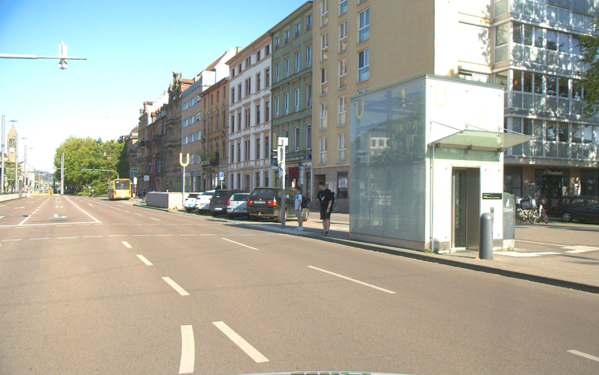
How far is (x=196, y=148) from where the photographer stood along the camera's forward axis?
78.9 m

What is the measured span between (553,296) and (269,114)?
4568cm

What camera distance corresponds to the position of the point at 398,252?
498 inches

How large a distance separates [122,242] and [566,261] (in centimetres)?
1114

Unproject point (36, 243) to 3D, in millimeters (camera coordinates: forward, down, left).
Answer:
(13661, 1523, 7272)

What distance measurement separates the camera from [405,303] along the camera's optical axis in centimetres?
696

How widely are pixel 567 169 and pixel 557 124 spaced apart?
13.6 feet

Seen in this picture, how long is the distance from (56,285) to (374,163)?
903 cm

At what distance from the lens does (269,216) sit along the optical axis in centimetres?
2589

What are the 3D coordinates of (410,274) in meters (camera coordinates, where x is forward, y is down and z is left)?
(9.68, 1.64, -2.04)

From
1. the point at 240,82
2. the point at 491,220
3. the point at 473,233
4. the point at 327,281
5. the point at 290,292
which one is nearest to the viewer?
the point at 290,292

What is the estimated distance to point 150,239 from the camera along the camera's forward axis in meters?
14.7

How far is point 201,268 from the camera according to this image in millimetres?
9539

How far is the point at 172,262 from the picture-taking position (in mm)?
10354

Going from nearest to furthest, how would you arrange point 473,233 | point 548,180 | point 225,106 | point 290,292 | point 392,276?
point 290,292 → point 392,276 → point 473,233 → point 548,180 → point 225,106

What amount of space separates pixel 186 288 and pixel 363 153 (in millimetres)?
8408

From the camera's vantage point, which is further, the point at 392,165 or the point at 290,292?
the point at 392,165

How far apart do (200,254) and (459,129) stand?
7.14m

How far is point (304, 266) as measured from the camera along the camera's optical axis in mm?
10206

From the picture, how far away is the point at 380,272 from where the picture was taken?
31.9 feet

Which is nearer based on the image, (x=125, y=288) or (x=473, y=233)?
(x=125, y=288)

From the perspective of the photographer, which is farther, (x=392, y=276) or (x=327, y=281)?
(x=392, y=276)

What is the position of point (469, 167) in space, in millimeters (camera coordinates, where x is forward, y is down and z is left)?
(13705, -438, -4500)
